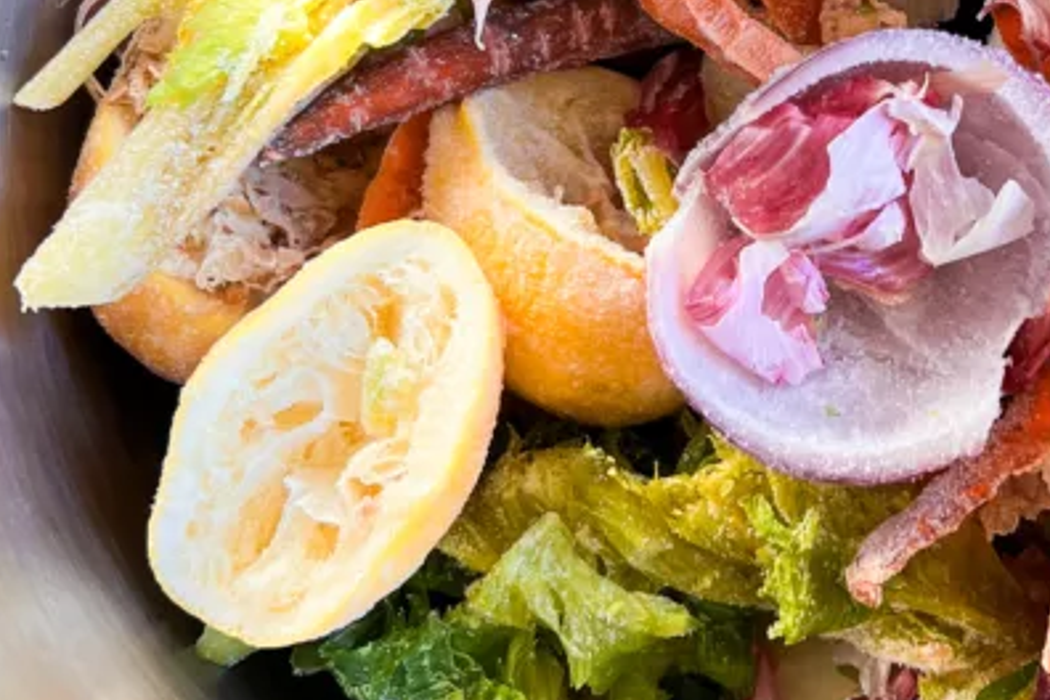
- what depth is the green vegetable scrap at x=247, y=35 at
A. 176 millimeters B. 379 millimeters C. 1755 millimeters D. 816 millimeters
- B
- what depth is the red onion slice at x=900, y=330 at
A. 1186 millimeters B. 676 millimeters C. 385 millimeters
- C
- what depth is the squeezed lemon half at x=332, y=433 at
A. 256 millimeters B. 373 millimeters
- B
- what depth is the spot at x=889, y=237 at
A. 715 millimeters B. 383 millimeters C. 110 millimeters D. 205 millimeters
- B
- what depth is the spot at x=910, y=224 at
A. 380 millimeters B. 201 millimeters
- A
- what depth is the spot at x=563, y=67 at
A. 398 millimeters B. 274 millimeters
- A
